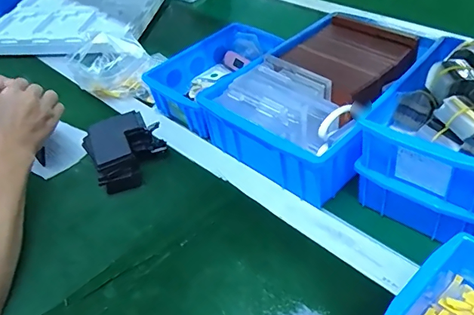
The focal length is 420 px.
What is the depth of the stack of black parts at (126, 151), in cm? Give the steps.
Endpoints: (85, 151), (159, 123)
Real size ≈ 10.2 cm
Apparent size = √((159 - 85)² + (151 - 123)²) = 79 px
Depth = focal length · real size / apparent size = 420 · 10.2 / 79 = 54.2 cm
